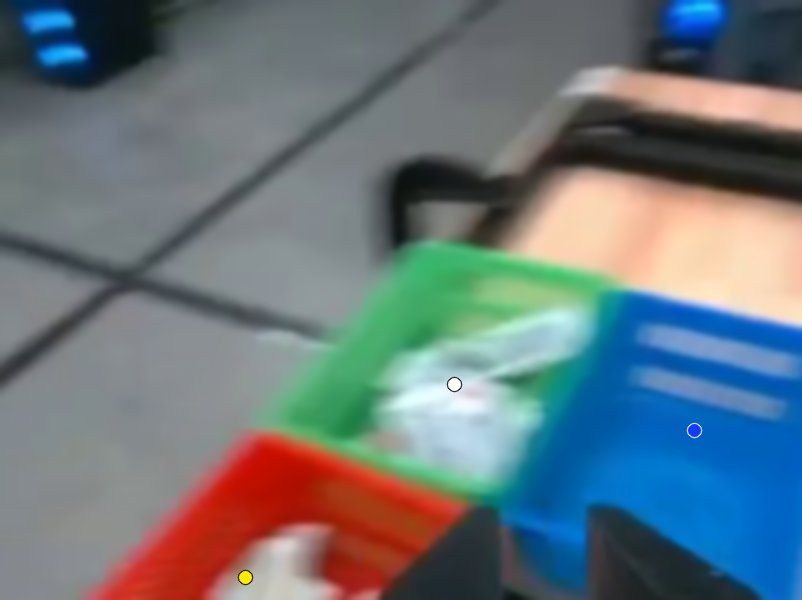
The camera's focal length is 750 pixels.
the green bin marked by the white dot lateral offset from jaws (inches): left 0.9
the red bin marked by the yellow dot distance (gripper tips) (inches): 8.7
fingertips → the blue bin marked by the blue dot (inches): 11.1
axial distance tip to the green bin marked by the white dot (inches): 10.5
